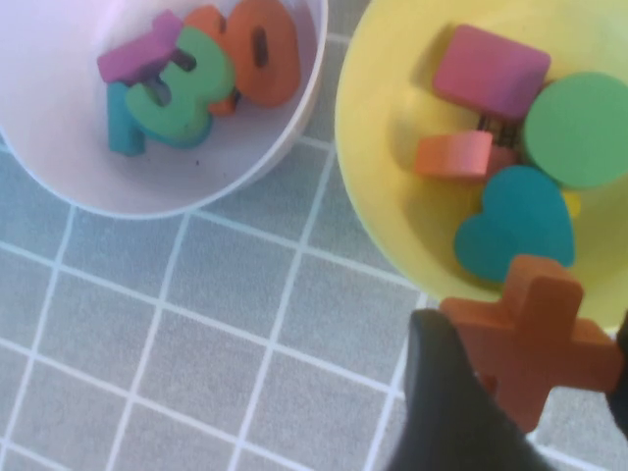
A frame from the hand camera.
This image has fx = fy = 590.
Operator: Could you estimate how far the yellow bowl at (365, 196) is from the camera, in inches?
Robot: 7.1 in.
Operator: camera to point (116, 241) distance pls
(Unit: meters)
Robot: 0.242 m.
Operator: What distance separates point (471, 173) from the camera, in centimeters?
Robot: 18.1 cm.
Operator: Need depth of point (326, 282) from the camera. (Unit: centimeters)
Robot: 22.0 cm.
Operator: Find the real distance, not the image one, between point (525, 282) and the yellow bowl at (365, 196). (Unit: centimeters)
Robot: 7.1 cm.
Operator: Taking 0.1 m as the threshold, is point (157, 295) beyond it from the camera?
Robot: Yes.
